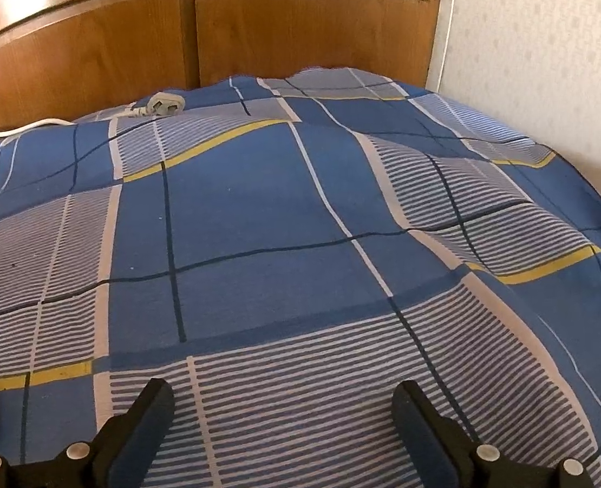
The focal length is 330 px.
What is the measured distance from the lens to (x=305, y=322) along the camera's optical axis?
0.135 metres

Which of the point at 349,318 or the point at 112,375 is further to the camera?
the point at 349,318

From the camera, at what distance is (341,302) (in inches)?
5.68

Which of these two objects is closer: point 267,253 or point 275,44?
point 267,253

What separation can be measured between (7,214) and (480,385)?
12.66 inches

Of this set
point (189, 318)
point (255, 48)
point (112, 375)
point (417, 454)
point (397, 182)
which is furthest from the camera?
point (255, 48)

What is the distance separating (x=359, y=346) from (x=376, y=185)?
0.361ft

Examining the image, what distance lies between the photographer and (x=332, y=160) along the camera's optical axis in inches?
8.16

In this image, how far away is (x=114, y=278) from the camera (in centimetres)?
14.5

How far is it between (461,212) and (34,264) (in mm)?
260

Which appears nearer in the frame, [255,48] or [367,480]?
[367,480]

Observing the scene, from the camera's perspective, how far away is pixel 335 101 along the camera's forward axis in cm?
34.9

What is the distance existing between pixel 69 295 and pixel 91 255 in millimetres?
29

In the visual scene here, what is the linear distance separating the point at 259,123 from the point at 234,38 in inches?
9.89

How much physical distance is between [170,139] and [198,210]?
3.08 inches

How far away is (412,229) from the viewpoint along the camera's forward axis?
0.617ft

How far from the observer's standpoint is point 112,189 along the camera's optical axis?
0.678ft

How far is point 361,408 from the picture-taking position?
0.106 m

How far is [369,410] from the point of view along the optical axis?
105 mm

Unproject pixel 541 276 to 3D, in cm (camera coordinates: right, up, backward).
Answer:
(14.8, -1.4, -16.4)

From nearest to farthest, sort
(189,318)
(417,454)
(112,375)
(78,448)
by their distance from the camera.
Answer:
(78,448), (417,454), (112,375), (189,318)

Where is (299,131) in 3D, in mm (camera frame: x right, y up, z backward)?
(0, 75, -213)

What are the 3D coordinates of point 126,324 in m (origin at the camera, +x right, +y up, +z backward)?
(-0.074, -0.033, -0.126)
